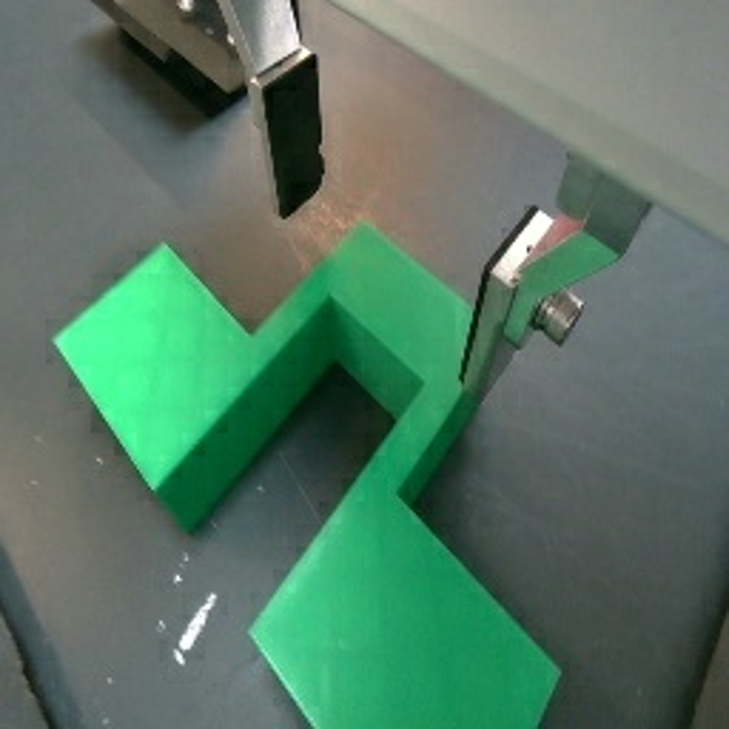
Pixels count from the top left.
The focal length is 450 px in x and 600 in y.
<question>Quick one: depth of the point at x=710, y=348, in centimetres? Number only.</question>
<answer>17.4</answer>
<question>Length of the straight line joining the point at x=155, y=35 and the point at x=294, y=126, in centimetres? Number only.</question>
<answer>11.9</answer>
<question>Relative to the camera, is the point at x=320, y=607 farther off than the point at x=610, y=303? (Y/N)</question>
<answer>N</answer>
